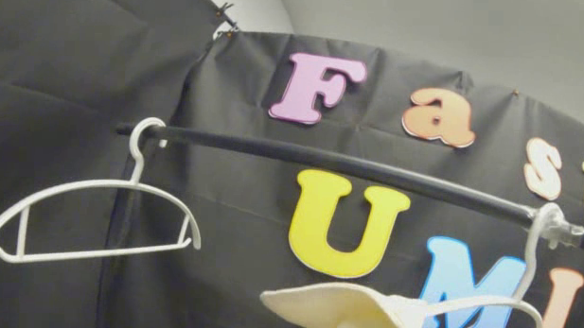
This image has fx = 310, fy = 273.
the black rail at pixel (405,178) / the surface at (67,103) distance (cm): 88.8
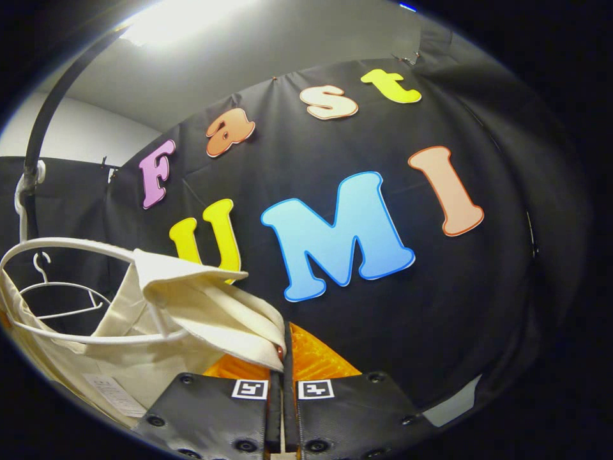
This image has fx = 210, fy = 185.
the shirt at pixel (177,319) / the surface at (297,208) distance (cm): 47.7
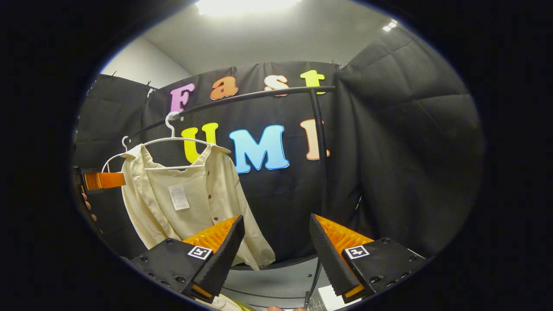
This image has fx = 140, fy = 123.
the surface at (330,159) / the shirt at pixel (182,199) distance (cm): 89.6
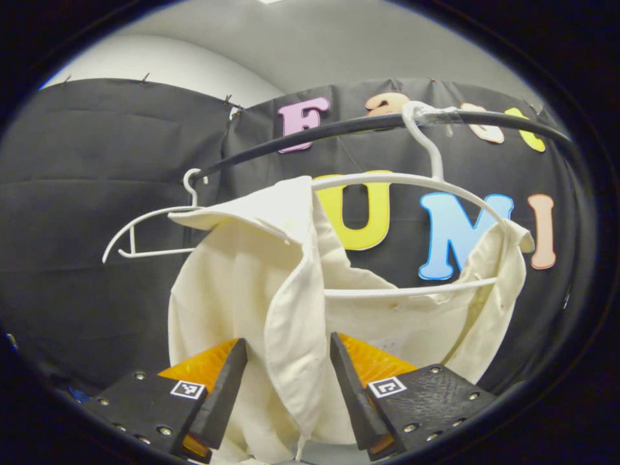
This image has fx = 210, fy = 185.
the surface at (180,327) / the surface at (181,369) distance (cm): 6.4
